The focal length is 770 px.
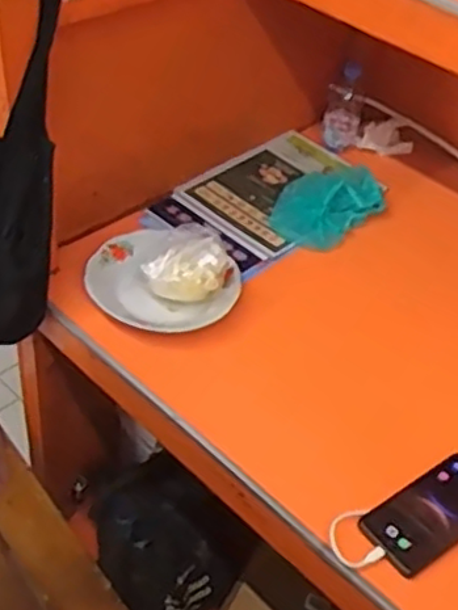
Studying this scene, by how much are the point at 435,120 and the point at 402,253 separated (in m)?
0.291

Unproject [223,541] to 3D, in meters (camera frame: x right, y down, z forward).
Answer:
(-0.011, 0.447, 1.454)

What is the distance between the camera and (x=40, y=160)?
0.929 meters

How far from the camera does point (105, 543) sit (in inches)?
54.19

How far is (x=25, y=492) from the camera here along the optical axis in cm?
120.5

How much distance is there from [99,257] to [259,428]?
1.074ft

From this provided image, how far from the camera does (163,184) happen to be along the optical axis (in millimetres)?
1224

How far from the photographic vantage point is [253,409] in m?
1.070

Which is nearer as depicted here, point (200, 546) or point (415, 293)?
point (415, 293)

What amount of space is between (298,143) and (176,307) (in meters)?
0.493

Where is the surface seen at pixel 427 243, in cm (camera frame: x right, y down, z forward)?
(36.6, -11.5, 146.5)

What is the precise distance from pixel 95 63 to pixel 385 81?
0.591 m

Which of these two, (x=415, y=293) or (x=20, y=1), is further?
(x=415, y=293)

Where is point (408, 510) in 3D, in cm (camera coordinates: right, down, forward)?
(19.5, 22.5, 85.6)

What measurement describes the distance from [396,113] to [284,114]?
206 millimetres

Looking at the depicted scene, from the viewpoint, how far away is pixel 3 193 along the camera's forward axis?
0.953m

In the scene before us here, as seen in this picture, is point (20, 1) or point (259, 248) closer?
point (20, 1)

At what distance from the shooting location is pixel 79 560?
118.1 centimetres

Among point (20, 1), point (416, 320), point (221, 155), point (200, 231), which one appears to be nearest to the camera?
point (20, 1)

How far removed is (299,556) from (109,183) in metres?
0.585

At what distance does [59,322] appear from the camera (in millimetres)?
1048

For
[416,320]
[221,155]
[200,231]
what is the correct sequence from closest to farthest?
[200,231]
[416,320]
[221,155]

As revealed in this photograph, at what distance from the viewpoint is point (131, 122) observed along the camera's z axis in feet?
3.537
